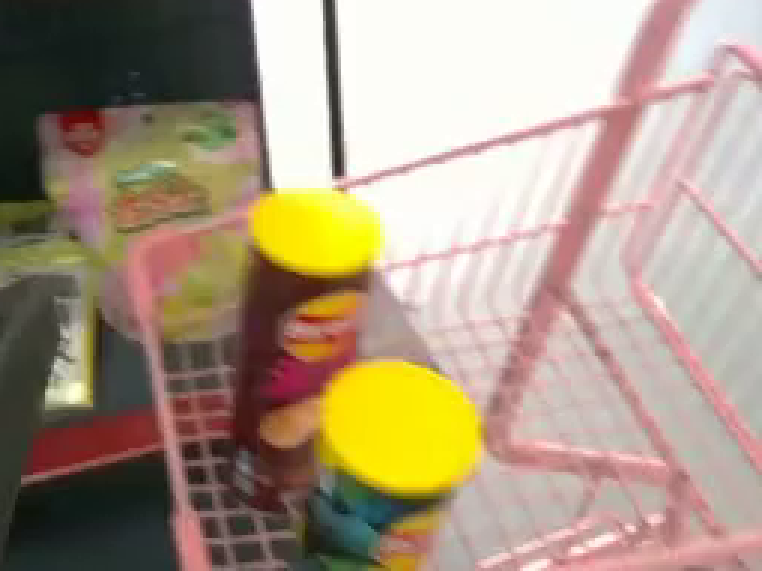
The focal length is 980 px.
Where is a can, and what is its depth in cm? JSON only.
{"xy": [312, 225], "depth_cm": 50.7}
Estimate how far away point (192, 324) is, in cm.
82.0
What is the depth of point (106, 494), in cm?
113.2
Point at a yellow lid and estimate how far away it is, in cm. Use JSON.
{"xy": [398, 414], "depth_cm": 42.2}
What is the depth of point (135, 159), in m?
0.748
